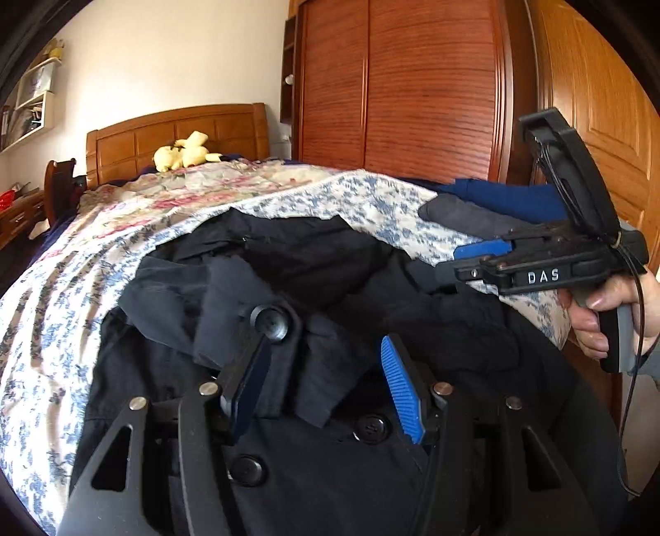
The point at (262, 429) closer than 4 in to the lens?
no
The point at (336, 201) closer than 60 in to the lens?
yes
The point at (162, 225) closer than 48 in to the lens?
yes
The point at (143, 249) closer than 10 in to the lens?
no
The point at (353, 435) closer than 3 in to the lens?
no
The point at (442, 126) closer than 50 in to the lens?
yes
